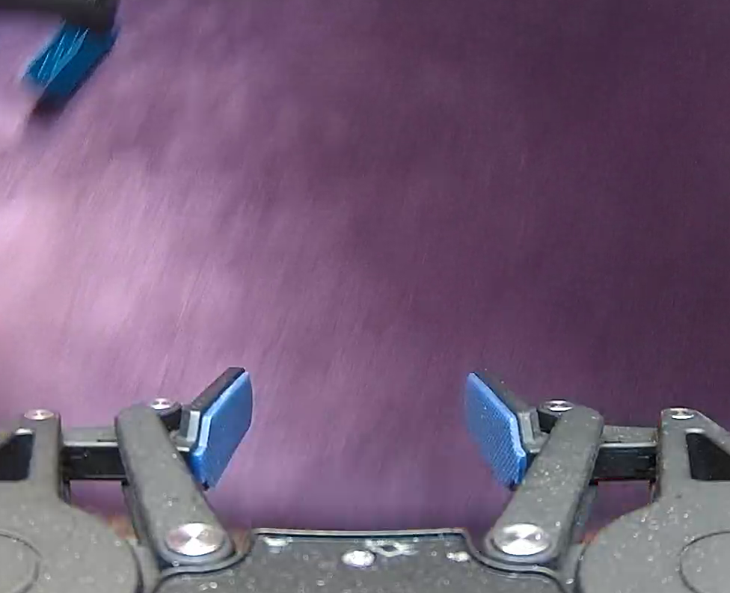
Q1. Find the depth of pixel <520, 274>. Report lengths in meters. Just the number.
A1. 0.208

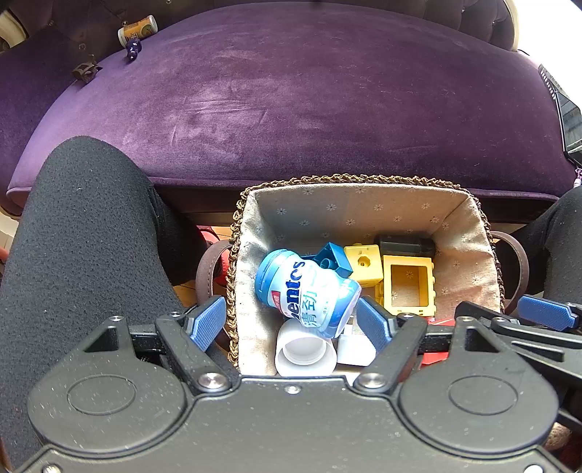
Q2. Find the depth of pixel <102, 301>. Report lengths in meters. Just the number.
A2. 0.103

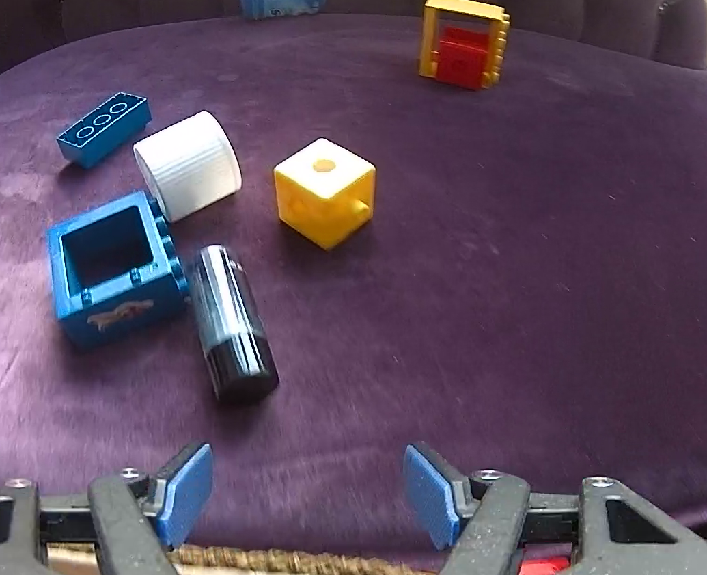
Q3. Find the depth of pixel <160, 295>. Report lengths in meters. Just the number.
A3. 0.218

